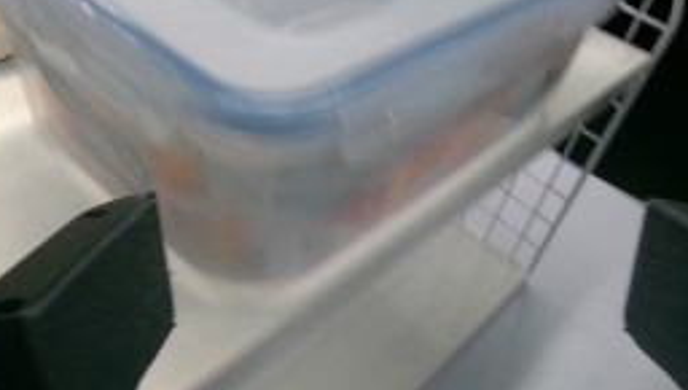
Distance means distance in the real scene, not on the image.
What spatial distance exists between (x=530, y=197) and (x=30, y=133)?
44.3 centimetres

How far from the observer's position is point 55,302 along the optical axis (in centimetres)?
7.2

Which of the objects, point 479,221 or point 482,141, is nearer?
point 482,141

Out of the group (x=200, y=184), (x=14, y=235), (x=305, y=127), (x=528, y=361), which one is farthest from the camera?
(x=528, y=361)

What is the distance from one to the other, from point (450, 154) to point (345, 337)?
216 mm

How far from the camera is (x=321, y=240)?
15.7 centimetres

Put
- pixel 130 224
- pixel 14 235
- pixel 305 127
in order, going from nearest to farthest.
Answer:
pixel 130 224 → pixel 305 127 → pixel 14 235

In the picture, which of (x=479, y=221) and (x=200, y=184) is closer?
(x=200, y=184)

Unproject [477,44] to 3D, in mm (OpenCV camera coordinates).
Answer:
(34, -38, 152)

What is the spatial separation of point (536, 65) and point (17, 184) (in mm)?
171

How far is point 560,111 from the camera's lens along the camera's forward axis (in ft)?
0.866

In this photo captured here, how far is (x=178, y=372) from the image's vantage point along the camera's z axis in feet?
0.459

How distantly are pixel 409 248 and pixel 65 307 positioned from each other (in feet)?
0.450

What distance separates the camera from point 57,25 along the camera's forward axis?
0.131 m

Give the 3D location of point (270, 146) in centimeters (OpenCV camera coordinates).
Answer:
(-1.4, -0.9, 11.4)

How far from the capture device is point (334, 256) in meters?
0.168

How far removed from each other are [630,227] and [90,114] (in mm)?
509

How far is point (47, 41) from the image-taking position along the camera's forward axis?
13.7 cm

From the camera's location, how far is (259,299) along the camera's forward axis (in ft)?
0.507

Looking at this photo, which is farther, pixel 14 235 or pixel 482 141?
pixel 482 141

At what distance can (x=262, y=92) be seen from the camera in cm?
11.3

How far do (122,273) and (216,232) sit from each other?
0.057m

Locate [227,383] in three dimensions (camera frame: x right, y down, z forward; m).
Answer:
(-0.030, 0.048, 0.147)
